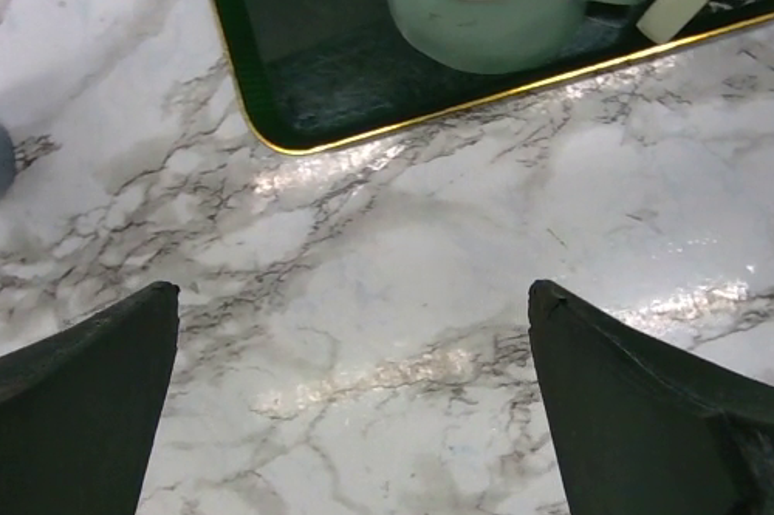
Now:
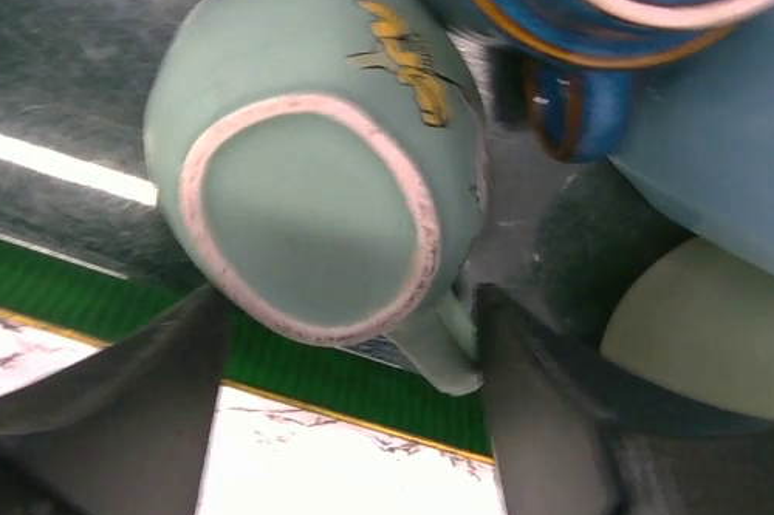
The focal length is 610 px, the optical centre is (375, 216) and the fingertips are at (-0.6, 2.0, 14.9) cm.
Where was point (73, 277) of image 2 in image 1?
[375, 117]
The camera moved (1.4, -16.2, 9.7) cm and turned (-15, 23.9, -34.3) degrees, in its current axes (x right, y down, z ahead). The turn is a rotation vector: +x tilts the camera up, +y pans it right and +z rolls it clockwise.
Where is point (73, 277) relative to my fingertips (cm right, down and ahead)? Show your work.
Same point in image 1: (375, 117)
Lens distortion: small
Corrected for the turn = (375, 117) rotated by (15, -23.9, 34.3) degrees = (230, -125)
Parallax in y = -125 - 277 = -402 px
Pixels from centre = -125 - 216 = -341 px
Depth = (focal length * move down - pixels from centre * move ahead) / parallax = (610 * (-16.2) - (-341) * 9.7) / (-402) = (-9882 - (-3307.7)) / (-402) = -6574.3 / (-402) = 16.4 cm
Right of the camera = (x - centre x) * depth / focal length = (73 - 375) * 16.4 / 610 = -8.1 cm
Down from the camera = (y - centre y) * depth / focal length = (277 - 216) * 16.4 / 610 = 1.6 cm
Offset = (right, down, depth) - fingertips = (-8.1, 1.6, 16.4) - (-0.6, 2.0, 14.9) = (-7.5, -0.4, 1.5) cm
Would closing now pinch that exact spot? no
